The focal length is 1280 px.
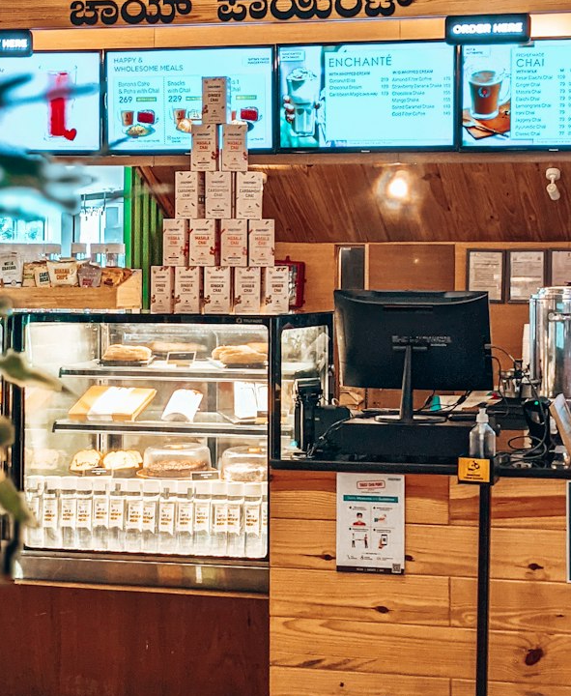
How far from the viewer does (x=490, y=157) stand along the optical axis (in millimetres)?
6656

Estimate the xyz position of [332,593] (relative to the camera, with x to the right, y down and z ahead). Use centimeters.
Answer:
(17, 88, 464)

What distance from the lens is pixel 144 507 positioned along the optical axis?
4979mm

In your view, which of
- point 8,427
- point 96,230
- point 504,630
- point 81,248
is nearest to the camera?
point 8,427

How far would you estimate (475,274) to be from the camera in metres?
7.61

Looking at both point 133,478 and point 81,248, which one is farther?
point 81,248

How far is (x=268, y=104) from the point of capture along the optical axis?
268 inches

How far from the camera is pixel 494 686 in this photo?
176 inches

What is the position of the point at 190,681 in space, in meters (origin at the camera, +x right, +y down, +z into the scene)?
(-0.35, 1.25, 4.82)

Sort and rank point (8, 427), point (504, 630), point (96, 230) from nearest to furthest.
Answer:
point (8, 427)
point (504, 630)
point (96, 230)

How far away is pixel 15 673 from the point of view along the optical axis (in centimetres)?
502

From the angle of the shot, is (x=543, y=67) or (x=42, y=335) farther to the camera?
(x=543, y=67)

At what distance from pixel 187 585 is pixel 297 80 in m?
3.02

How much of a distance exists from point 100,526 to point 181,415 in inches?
21.2

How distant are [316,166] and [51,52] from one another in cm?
158

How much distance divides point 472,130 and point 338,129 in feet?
2.31

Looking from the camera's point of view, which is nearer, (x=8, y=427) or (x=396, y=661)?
(x=8, y=427)

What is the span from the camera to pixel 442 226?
24.8ft

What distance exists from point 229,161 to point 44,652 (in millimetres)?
2084

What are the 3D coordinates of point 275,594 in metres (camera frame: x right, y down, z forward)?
(-0.03, 0.90, 4.69)

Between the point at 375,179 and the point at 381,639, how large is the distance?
11.0 feet

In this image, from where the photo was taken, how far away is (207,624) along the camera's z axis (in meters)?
4.81

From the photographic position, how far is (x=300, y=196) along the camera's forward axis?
749 cm
